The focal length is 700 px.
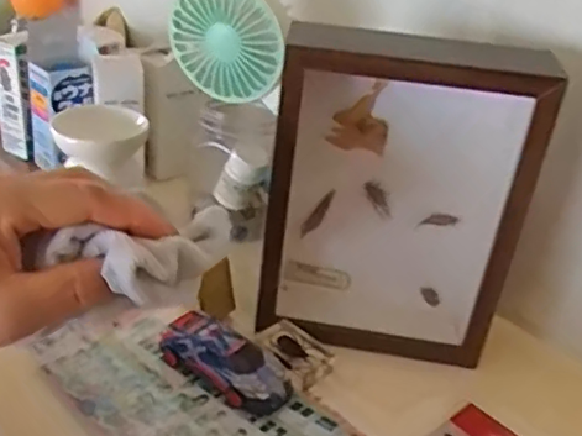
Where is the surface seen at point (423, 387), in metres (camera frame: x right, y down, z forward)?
(0.080, 0.103, 0.435)

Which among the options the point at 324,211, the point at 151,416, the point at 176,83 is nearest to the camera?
the point at 151,416

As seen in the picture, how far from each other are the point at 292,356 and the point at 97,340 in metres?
0.124

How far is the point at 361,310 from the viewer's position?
483 mm

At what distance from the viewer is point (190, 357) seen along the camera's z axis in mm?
409

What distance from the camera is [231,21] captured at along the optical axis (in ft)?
1.530

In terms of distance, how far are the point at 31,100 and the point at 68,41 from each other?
0.065 meters

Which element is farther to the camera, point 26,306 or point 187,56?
point 187,56

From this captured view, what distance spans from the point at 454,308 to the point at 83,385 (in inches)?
9.45

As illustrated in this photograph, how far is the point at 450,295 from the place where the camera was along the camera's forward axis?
466mm

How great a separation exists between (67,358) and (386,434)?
0.631ft

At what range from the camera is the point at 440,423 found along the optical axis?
0.412m

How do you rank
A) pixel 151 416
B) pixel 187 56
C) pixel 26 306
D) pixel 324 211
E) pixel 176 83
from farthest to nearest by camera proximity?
pixel 176 83 > pixel 187 56 > pixel 324 211 > pixel 151 416 > pixel 26 306

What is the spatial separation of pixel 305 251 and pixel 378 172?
0.238ft

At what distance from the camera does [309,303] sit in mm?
487

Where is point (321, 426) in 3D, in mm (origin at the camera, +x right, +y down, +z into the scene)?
(17, 117, 398)

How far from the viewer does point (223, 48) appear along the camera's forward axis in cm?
48.0

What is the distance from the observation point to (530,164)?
38.2 centimetres

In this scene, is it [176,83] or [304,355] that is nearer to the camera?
[304,355]

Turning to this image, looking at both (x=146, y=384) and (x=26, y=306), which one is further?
(x=146, y=384)

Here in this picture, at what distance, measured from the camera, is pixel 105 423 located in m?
0.382

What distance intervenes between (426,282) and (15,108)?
0.391 m

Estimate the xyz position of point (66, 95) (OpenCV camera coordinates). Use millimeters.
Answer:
(-186, -101, 571)
